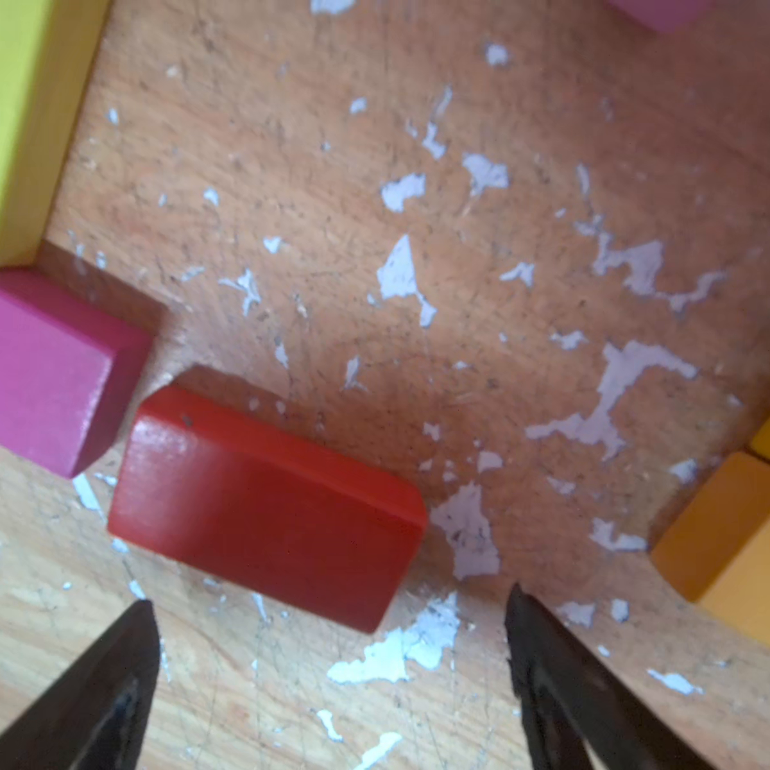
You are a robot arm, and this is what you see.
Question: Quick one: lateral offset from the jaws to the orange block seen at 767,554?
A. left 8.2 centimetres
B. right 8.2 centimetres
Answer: B

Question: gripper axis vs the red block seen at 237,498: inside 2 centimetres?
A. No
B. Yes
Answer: A

